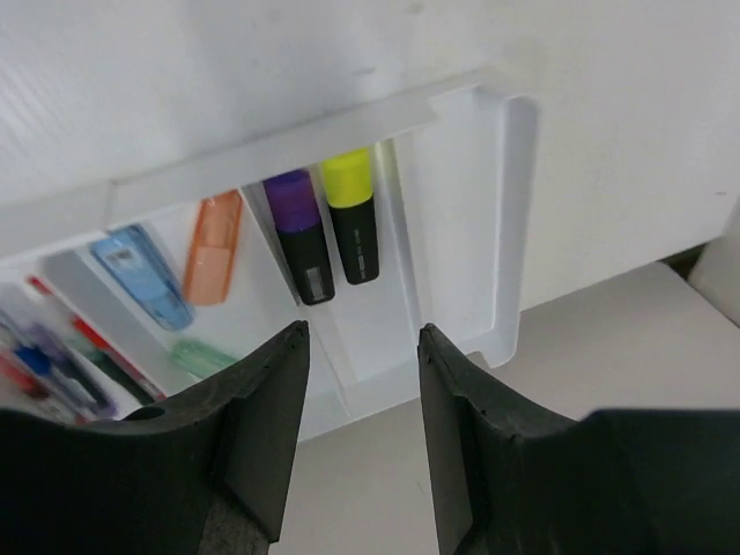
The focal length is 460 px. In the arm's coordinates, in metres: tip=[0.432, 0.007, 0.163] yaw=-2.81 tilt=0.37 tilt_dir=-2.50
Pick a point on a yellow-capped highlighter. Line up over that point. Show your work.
Yellow-capped highlighter: pixel (348, 172)
Going straight down, the gripper lands at: (282, 142)
Offset right in the image ≈ 0.031 m
Offset up in the image ≈ -0.015 m
Image right, in the arm's axes = (cos(yaw), sin(yaw)) = (cos(-2.81), sin(-2.81)) = (-0.946, -0.326)
Image up, in the arm's axes = (-sin(yaw), cos(yaw)) = (0.326, -0.946)
Move = offset right · image right + offset up · image up = 0.031 · (-0.946, -0.326) + (-0.015) · (0.326, -0.946) = (-0.034, 0.004) m
New position = tip + move = (0.432, 0.007) + (-0.034, 0.004) = (0.398, 0.011) m
Length of the move = √((-0.034)² + 0.004²) = 0.034 m
Lined up already (within 0.02 m)? 0.034 ≥ 0.02, so no
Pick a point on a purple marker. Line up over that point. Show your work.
Purple marker: pixel (291, 199)
Going straight down, the gripper lands at: (282, 142)
Offset right in the image ≈ -0.002 m
Offset up in the image ≈ -0.026 m
Image right, in the arm's axes = (cos(yaw), sin(yaw)) = (cos(-2.81), sin(-2.81)) = (-0.946, -0.326)
Image up, in the arm's axes = (-sin(yaw), cos(yaw)) = (0.326, -0.946)
Move = offset right · image right + offset up · image up = -0.002 · (-0.946, -0.326) + (-0.026) · (0.326, -0.946) = (-0.007, 0.025) m
New position = tip + move = (0.432, 0.007) + (-0.007, 0.025) = (0.425, 0.032) m
Length of the move = √((-0.007)² + 0.025²) = 0.026 m
Lined up already (within 0.02 m)? 0.026 ≥ 0.02, so no
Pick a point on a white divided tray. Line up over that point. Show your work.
White divided tray: pixel (451, 141)
Going straight down, the gripper lands at: (282, 142)
Offset right in the image ≈ 0.101 m
Offset up in the image ≈ -0.015 m
Image right, in the arm's axes = (cos(yaw), sin(yaw)) = (cos(-2.81), sin(-2.81)) = (-0.946, -0.326)
Image up, in the arm's axes = (-sin(yaw), cos(yaw)) = (0.326, -0.946)
Move = offset right · image right + offset up · image up = 0.101 · (-0.946, -0.326) + (-0.015) · (0.326, -0.946) = (-0.100, -0.019) m
New position = tip + move = (0.432, 0.007) + (-0.100, -0.019) = (0.332, -0.012) m
Length of the move = √((-0.100)² + (-0.019)²) = 0.102 m
Lined up already (within 0.02 m)? 0.102 ≥ 0.02, so no
